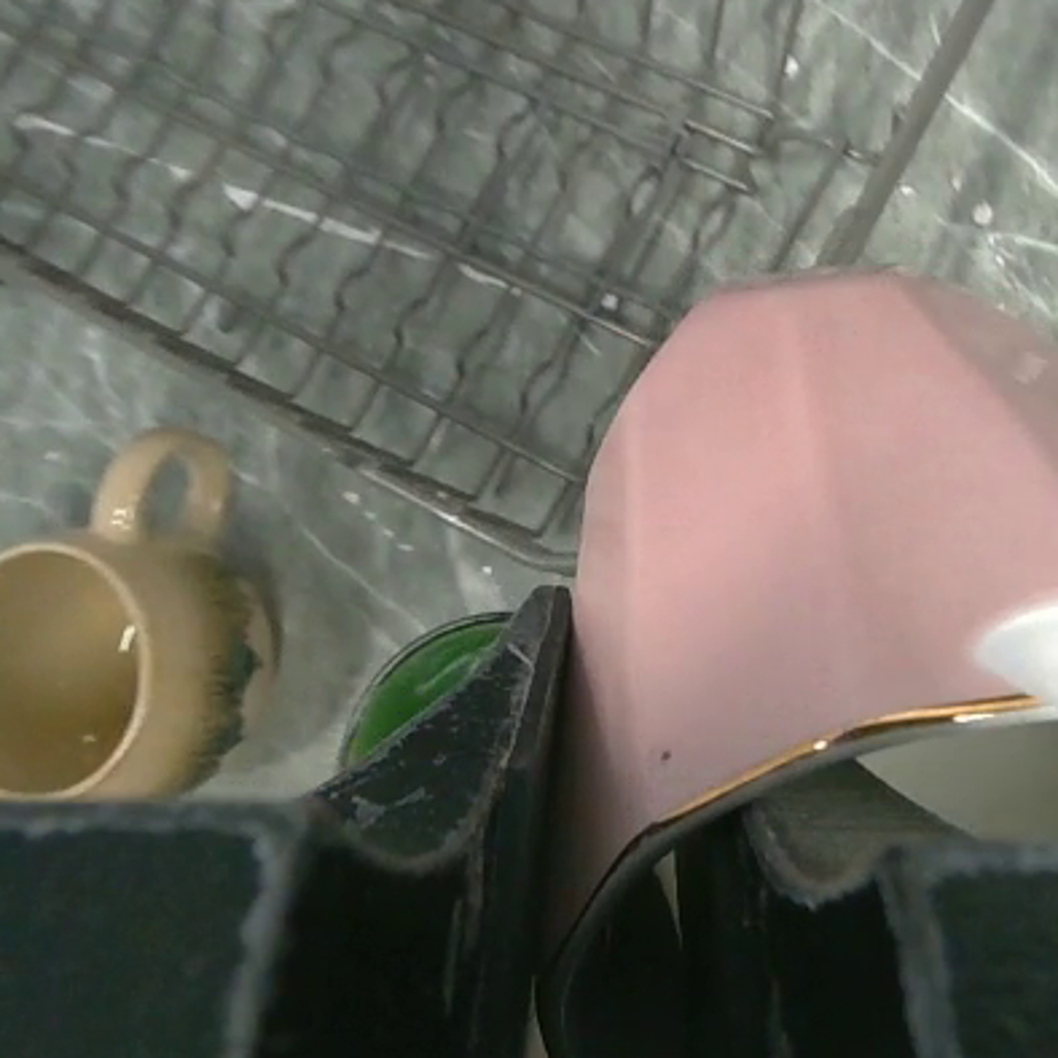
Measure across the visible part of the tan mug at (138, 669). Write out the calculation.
True size ≈ 9.3 cm
Opposite edges: (36, 544), (213, 760)
Size in pixels = √((213 - 36)² + (760 - 544)²) = 279 px
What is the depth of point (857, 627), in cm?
8.8
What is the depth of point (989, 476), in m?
0.104
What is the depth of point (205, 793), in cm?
41.8
